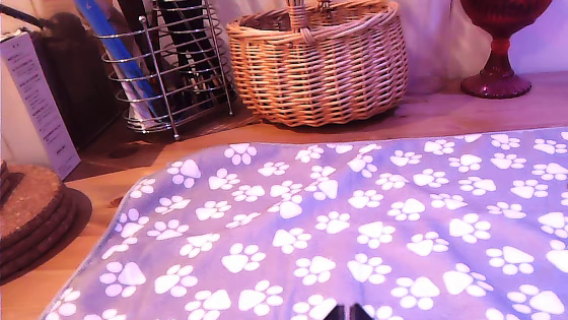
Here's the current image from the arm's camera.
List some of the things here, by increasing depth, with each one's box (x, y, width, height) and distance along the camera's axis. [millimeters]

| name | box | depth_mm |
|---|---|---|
| round cork coaster | [0, 203, 76, 76] | 381 |
| round cork coaster | [0, 194, 74, 71] | 402 |
| round cork coaster | [0, 166, 64, 83] | 423 |
| white box | [0, 31, 80, 149] | 475 |

